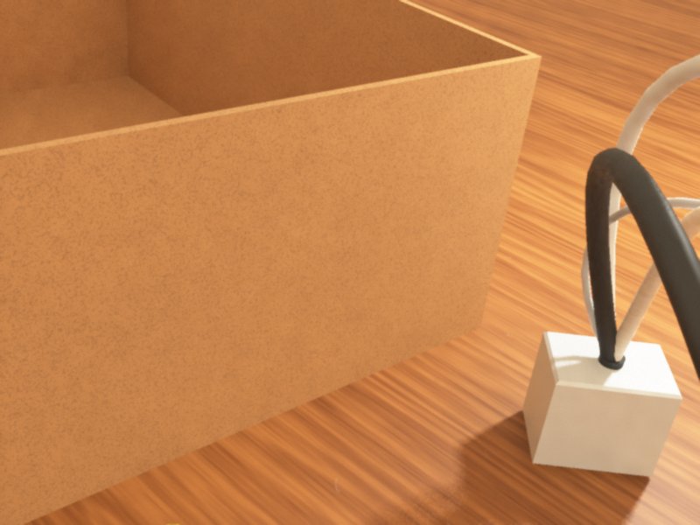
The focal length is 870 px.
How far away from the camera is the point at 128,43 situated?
1.03 m

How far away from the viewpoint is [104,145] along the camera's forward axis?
0.40 metres

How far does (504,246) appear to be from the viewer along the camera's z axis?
801mm

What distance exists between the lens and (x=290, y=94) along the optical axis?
0.80 m

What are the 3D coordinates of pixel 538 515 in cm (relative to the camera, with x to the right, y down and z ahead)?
(11.3, 15.2, 52.3)

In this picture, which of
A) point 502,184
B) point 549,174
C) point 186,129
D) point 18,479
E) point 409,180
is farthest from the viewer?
point 549,174

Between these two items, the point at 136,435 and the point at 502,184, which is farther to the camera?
the point at 502,184

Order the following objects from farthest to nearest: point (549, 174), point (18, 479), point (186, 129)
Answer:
point (549, 174) > point (18, 479) > point (186, 129)

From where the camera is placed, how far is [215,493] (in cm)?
51.0

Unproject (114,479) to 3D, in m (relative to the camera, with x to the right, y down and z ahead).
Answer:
(-0.137, 0.126, 0.505)

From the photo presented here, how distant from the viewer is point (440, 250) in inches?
23.70

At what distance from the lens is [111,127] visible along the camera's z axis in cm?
92.5

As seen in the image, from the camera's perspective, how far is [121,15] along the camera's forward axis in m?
1.01

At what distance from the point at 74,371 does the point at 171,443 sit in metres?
0.10

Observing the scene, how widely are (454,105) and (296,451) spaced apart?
23.8 cm

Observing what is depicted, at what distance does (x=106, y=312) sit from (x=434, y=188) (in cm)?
22.9

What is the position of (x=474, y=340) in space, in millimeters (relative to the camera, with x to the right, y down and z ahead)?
(96, 60, 669)

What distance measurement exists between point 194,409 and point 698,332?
345mm

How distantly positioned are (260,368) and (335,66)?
30.5cm

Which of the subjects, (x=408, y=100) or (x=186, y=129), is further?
(x=408, y=100)

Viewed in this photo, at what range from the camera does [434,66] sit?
2.106 ft

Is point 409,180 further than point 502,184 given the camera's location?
No

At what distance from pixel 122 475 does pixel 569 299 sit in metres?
0.40
